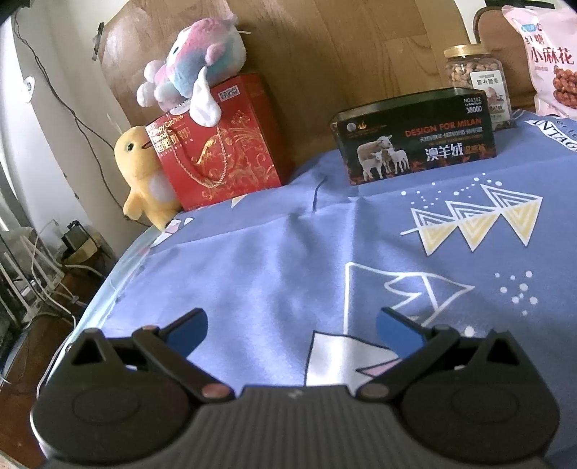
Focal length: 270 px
Between the black tin box located at 415,139 and the wooden board located at 343,55, the distance is 25 centimetres.
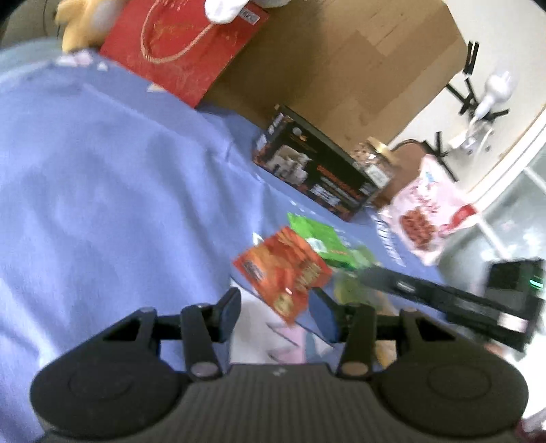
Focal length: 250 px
Between the black box located at 317,177 and the red foil packet located at 283,269, the distance is 20 centimetres.
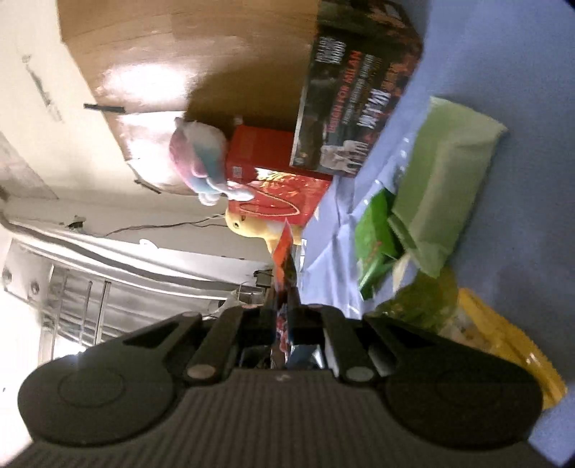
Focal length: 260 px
Between the yellow plush toy located at 252,223 and point 80,113, the distance is 56 centimetres.
